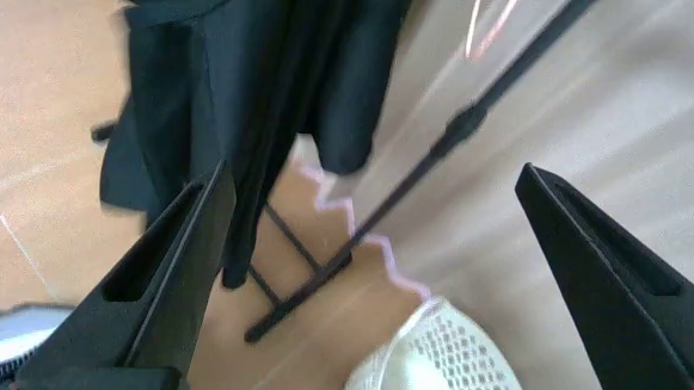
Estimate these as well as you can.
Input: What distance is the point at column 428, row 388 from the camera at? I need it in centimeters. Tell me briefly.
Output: Maybe 105.6 centimetres.
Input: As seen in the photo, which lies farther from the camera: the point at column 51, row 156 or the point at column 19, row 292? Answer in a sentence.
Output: The point at column 51, row 156 is further.
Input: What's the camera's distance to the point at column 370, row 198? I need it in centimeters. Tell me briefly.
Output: Roughly 120.4 centimetres from the viewpoint.
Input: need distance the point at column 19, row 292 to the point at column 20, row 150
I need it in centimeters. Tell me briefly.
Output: roughly 41.9 centimetres
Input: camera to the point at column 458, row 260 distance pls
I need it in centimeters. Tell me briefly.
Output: 106.5 centimetres or so.
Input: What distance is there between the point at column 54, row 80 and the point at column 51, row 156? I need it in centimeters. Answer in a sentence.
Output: They're about 29.2 centimetres apart.
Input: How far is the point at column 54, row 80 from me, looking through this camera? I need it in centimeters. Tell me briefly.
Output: 122.7 centimetres, roughly.
